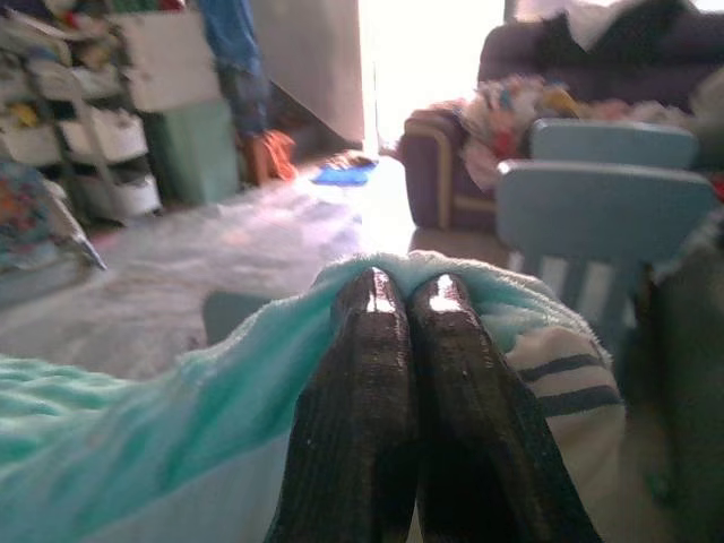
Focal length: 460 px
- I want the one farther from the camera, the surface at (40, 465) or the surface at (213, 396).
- the surface at (40, 465)
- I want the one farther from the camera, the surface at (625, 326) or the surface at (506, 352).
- the surface at (625, 326)
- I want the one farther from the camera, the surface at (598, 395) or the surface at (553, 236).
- the surface at (553, 236)
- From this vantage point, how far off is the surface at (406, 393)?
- approx. 6.1 cm
